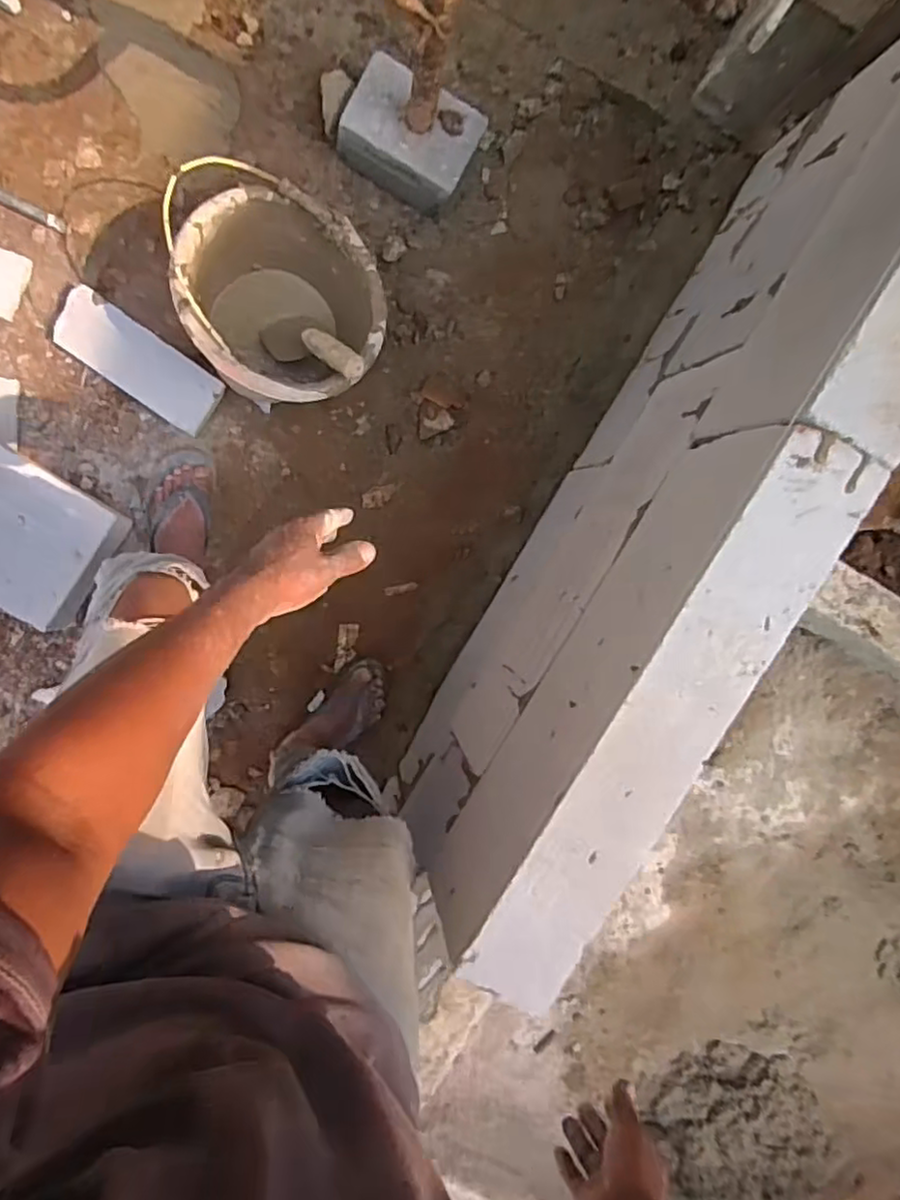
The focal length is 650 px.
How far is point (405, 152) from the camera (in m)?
1.02
